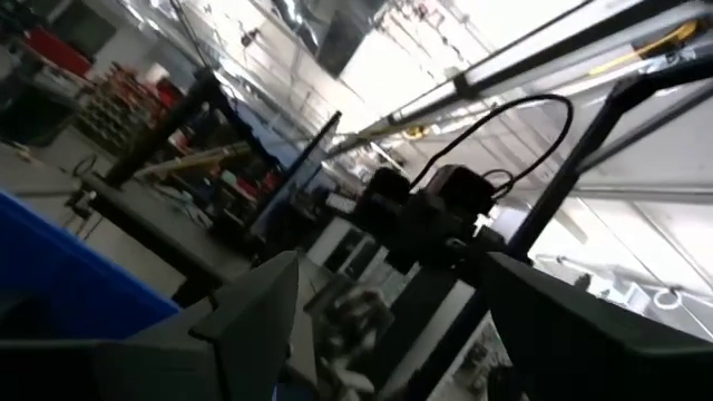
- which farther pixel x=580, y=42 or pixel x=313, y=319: Pixel x=313, y=319.
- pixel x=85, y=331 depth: 0.40 meters.
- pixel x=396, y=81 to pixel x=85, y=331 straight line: 3.50 meters.
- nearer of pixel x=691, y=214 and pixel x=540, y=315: Pixel x=540, y=315.
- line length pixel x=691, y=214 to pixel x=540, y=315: 3.69 meters.
